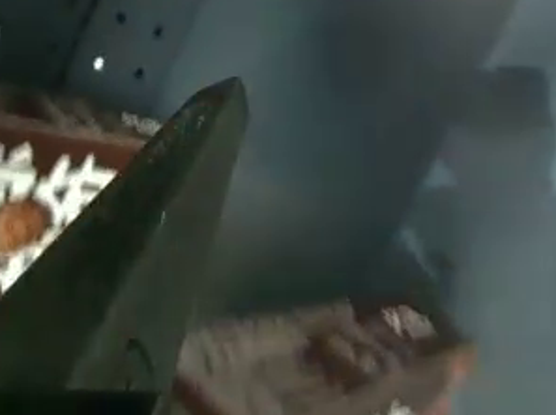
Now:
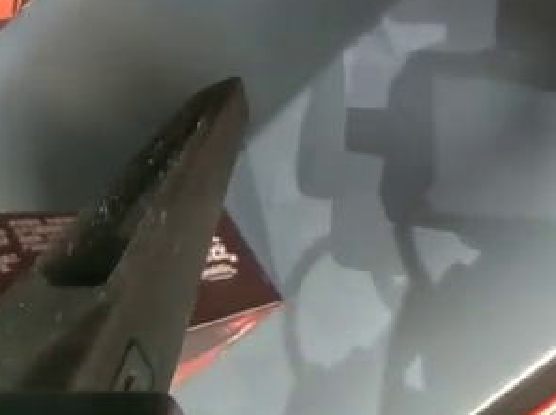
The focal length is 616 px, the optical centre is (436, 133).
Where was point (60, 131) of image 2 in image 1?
[241, 290]
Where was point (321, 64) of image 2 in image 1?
[434, 151]
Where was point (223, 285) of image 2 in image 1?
[428, 340]
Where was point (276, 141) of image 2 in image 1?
[421, 222]
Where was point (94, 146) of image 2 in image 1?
[273, 290]
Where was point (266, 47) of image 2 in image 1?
[387, 156]
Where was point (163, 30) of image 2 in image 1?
[300, 178]
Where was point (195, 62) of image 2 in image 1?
[334, 190]
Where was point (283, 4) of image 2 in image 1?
[388, 120]
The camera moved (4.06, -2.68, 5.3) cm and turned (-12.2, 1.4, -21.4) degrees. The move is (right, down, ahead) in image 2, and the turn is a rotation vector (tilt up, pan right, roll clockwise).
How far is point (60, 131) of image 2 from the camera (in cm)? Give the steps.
Same point in image 1: (241, 290)
Lens distortion: small
With the camera's turn undone = (241, 290) rotated by (12.2, -1.4, 21.4) degrees = (209, 76)
Shift in x = 209 - 60 = 149 px
Pixels from centre = 209 - 436 = -227 px
Depth = (focal length * move right - pixels from centre * move ahead) / shift = (616 * 4.06 - (-227) * 5.3) / 149 = (2500.96 - (-1203.1)) / 149 = 3704.06 / 149 = 24.9 cm
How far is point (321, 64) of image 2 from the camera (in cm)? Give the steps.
Same point in image 1: (434, 151)
Lens distortion: small
With the camera's turn undone = (434, 151) rotated by (12.2, -1.4, 21.4) degrees = (437, 17)
Shift in x = 437 - 321 = 116 px
Pixels from centre = 437 - 436 = 1 px
Depth = (focal length * move right - pixels from centre * move ahead) / shift = (616 * 4.06 - 1 * 5.3) / 116 = (2500.96 - 5.3) / 116 = 2495.66 / 116 = 21.5 cm
